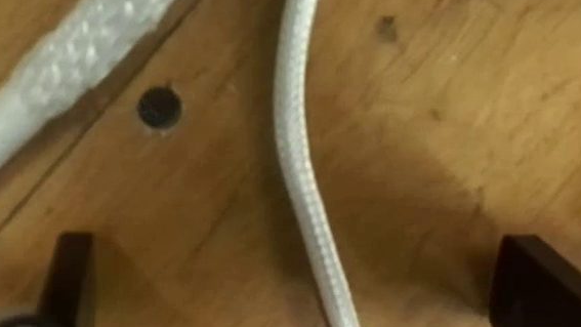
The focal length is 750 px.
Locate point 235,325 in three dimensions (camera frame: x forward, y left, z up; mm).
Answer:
(167, 12, -36)

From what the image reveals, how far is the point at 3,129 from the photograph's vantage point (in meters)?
0.143

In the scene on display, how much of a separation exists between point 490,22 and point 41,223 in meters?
0.103

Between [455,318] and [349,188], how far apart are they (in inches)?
1.51

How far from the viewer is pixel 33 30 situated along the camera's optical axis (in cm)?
14.7

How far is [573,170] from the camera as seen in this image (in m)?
0.173

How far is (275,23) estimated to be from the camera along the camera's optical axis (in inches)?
6.13

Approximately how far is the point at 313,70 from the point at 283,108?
0.011 metres

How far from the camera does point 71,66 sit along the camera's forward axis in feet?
0.467

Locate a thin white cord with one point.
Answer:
(293, 119)

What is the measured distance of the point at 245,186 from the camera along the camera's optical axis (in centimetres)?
16.1

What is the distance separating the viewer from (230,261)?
0.164m

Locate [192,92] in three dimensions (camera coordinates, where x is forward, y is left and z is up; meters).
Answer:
(0.155, 0.021, 0.015)

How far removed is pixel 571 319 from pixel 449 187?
0.038 m

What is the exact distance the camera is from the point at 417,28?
0.529ft
